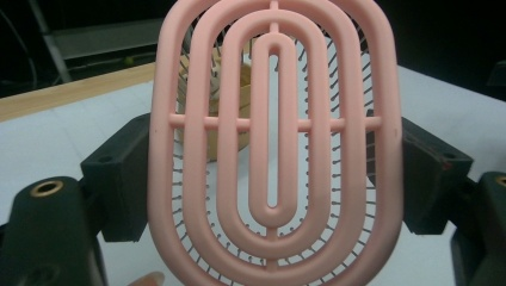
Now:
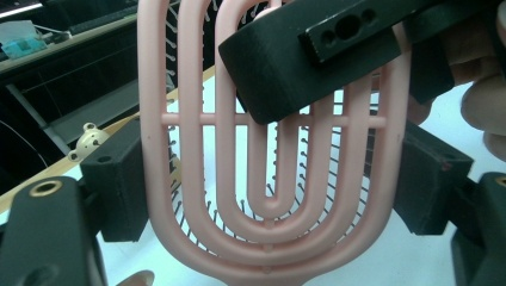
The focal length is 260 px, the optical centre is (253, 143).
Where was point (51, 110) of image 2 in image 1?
[57, 17]
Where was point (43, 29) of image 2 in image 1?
out of view
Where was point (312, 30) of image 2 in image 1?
out of view
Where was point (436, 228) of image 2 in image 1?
on the gripper
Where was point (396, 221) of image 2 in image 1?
hidden
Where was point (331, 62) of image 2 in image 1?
moved
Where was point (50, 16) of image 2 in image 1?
out of view
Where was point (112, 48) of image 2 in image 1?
out of view
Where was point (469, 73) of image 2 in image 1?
out of view
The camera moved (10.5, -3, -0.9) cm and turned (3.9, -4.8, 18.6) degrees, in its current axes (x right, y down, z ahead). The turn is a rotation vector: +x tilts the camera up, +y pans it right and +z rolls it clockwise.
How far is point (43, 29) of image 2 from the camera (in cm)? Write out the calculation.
Same point in image 1: out of view, so can't triangulate
Estimated depth ≈ 132.3 cm
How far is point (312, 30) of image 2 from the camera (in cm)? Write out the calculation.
Same point in image 1: out of view, so can't triangulate
Estimated depth ≈ 6.0 cm
